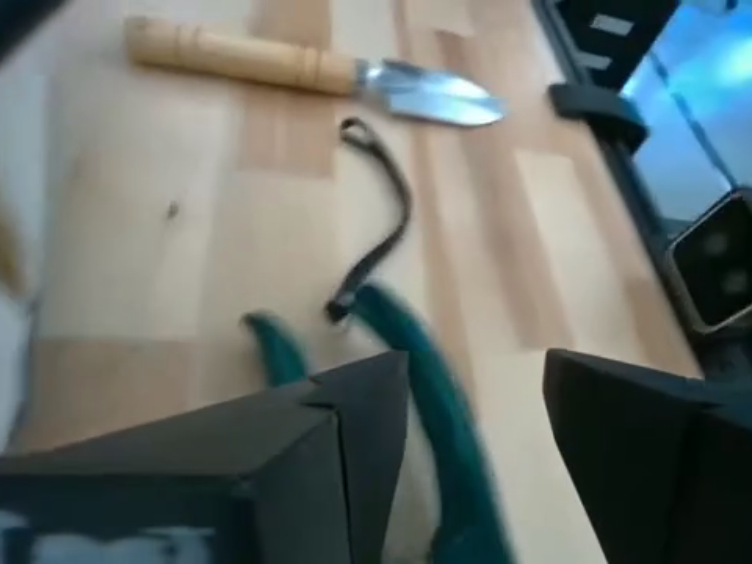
Query: Distance, please: fingertips to the pruners at (398, 320). Answer in millimetres. No need to be exact. Digits only.
Result: 62
Query: image from the wrist: is it up or down to get on the black strap at (404, 202)
Result: up
Query: Ignoring left-right and up-down, how far ahead of the fingers along the tool axis is the black strap at (404, 202)? Answer in millimetres. No need to be exact. Digits only.
Result: 113
Query: To center the gripper on the black strap at (404, 202), go left or right?
Result: left
